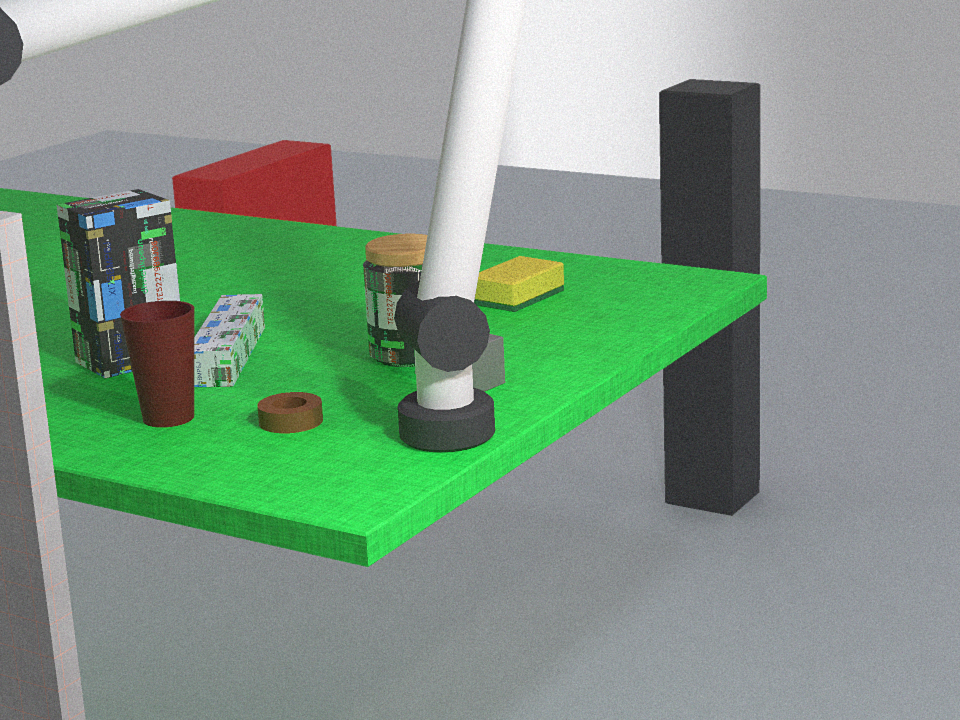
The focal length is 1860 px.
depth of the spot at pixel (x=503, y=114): 159cm
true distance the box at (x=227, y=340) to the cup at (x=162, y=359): 15cm
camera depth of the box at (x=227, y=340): 186cm
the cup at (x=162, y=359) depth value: 171cm
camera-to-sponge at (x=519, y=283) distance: 203cm
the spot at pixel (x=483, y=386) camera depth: 179cm
